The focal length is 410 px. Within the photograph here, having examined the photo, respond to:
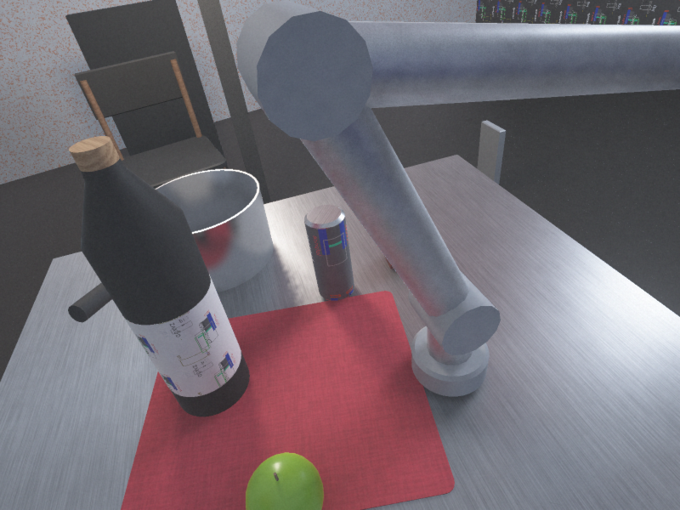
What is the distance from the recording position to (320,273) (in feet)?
1.852

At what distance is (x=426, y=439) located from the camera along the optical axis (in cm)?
42.2

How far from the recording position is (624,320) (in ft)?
1.673

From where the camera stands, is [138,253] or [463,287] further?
[463,287]

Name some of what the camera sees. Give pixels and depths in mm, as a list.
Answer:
- can [330,252]: 536 mm
- bottle [158,281]: 355 mm

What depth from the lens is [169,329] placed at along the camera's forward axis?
0.385 m

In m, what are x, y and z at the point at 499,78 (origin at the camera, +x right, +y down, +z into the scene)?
(0.105, -0.117, 0.274)

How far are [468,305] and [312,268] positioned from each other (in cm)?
32.4

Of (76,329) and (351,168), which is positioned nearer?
(351,168)

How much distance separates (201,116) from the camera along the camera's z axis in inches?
99.80

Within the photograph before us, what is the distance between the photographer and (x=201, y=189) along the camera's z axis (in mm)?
742

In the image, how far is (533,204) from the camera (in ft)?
6.765

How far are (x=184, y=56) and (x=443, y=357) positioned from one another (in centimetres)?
245.4

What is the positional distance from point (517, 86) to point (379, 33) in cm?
10.9

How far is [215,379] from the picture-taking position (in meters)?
0.445

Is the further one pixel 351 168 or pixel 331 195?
pixel 331 195

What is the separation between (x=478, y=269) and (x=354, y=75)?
45.1 cm

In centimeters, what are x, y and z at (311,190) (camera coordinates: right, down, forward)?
(-16.8, -37.9, 244.7)
